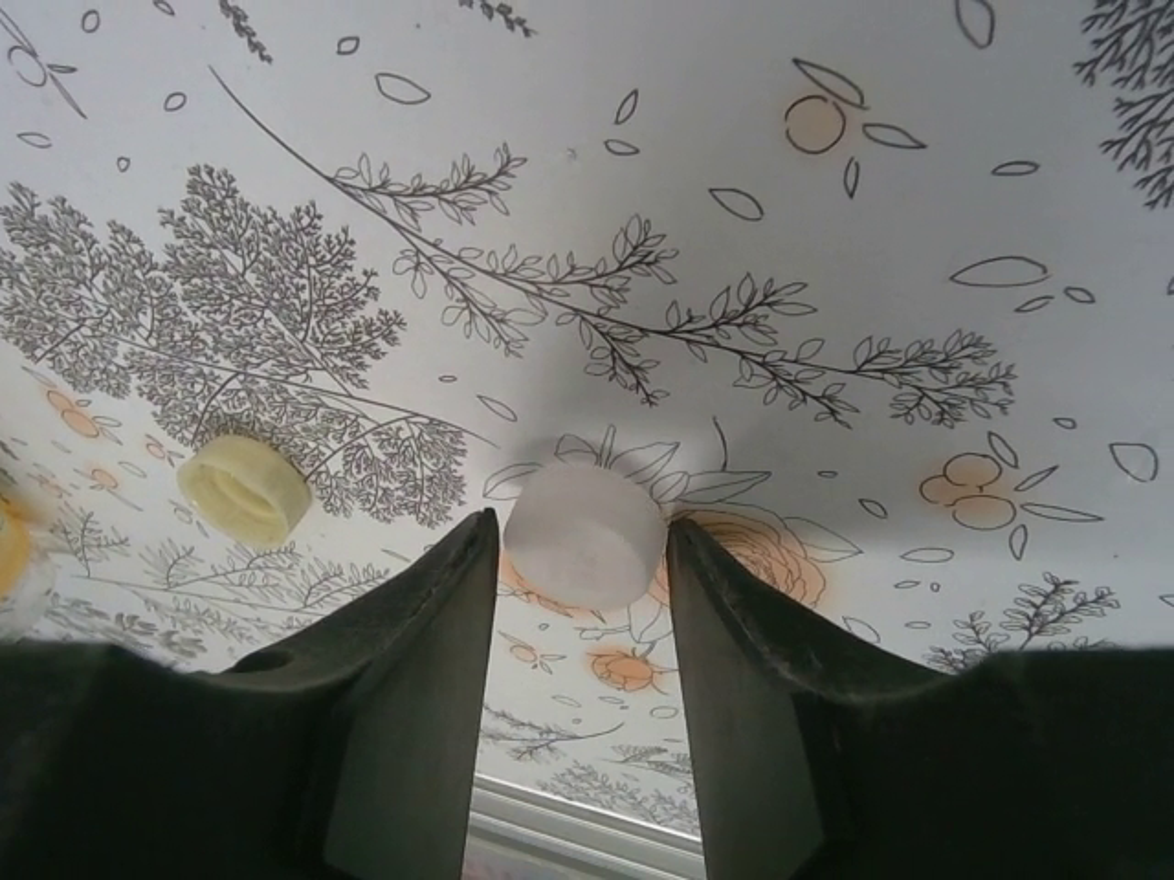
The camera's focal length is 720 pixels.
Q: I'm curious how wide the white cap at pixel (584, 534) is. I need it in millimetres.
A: 31 millimetres or so.
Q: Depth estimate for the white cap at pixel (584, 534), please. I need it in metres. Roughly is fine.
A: 0.14 metres, roughly.
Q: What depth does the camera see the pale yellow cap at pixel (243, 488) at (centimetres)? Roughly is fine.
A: 19 centimetres, roughly.
